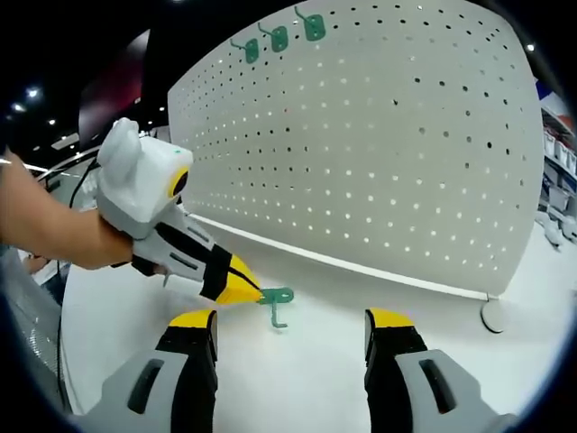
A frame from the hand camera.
**Question:** What's the distance from my viewpoint to the point at <239, 327>?
**Answer:** The depth is 17.0 centimeters.

**Question:** does the green hook near <276, 301> sit closer to the lens than the pegboard near <379, 135> does
Reply YES or NO.
**Answer:** NO

**Question:** How far is it from the pegboard near <379, 135> over to the green hook near <276, 301>?
**Answer:** Best guess: 20.4 centimeters.

**Question:** How long would a straight line from the point at <232, 173> to the point at <239, 327> be?
**Answer:** That's roughly 24.3 centimeters.

